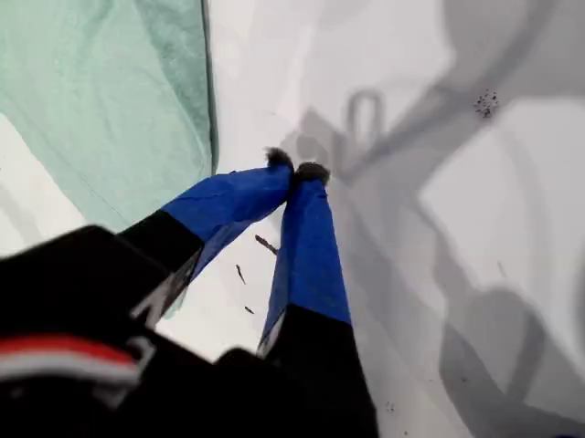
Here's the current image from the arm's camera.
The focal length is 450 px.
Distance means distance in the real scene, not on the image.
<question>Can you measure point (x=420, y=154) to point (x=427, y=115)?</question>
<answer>1.3cm</answer>
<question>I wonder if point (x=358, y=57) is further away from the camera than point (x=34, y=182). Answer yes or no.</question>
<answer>no</answer>
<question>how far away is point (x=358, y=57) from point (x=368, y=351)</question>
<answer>12.2cm</answer>
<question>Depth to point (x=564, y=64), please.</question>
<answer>10.8cm</answer>
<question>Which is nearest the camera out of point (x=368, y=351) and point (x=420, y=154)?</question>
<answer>point (x=420, y=154)</answer>
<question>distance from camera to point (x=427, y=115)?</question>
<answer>13.5cm</answer>
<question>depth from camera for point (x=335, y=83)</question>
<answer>14.9cm</answer>
